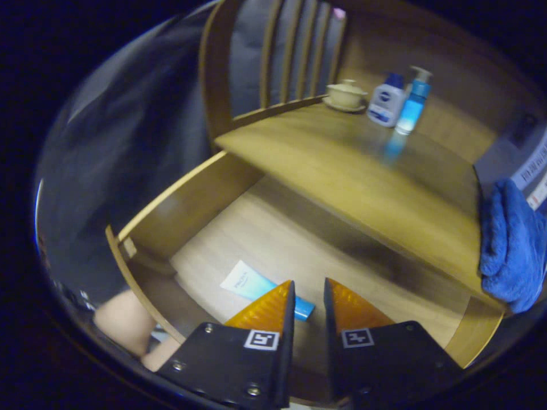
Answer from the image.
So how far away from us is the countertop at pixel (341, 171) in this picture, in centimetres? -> 19.6 centimetres.
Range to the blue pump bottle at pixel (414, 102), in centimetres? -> 21.8 centimetres.
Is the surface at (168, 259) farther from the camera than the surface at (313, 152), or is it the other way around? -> The surface at (168, 259).
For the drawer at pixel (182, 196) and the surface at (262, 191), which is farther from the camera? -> The surface at (262, 191).
